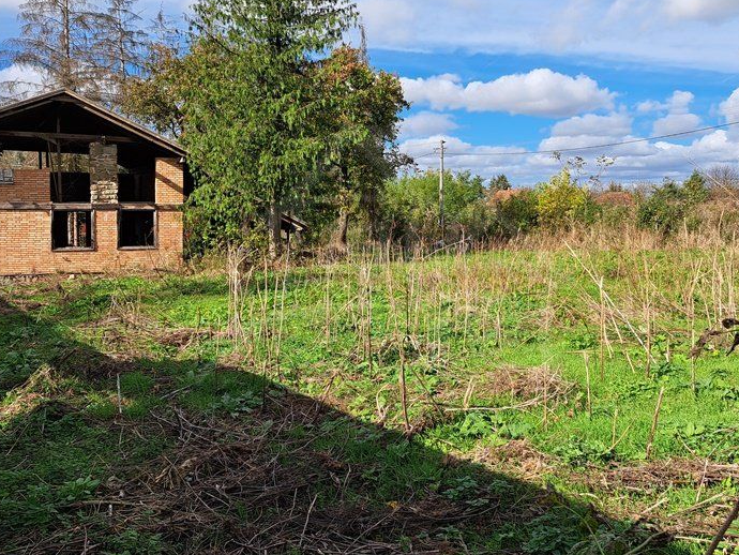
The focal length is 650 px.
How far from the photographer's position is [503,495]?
4.52 m

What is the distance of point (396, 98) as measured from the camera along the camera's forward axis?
27.2 metres

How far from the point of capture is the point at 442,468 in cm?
502

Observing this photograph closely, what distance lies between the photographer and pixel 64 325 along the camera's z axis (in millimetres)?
11079

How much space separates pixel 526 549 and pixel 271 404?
11.4 feet

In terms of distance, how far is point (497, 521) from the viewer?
13.8ft

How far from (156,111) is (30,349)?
62.7 ft

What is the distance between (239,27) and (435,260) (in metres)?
10.9

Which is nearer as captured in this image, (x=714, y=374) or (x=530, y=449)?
(x=530, y=449)

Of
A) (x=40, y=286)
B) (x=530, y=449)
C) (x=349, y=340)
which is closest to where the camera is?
(x=530, y=449)

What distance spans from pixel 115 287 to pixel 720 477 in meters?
13.7

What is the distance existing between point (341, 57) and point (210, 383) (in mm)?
15314

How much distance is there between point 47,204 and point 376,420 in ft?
49.9

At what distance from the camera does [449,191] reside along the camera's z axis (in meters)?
32.9

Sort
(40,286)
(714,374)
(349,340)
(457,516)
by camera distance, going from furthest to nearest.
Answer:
(40,286) → (349,340) → (714,374) → (457,516)

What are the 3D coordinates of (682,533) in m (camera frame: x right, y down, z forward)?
(1.84, 1.49, 3.79)

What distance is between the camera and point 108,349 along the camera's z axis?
9.19 metres

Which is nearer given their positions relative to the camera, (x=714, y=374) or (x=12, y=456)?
(x=12, y=456)

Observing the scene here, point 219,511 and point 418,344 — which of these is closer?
point 219,511

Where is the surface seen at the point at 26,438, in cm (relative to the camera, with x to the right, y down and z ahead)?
(-306, 143, 598)

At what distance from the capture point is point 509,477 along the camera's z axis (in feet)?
15.6

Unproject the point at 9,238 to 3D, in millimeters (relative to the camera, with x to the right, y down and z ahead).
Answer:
(-9615, -1061, 17721)

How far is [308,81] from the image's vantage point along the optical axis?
17692 mm
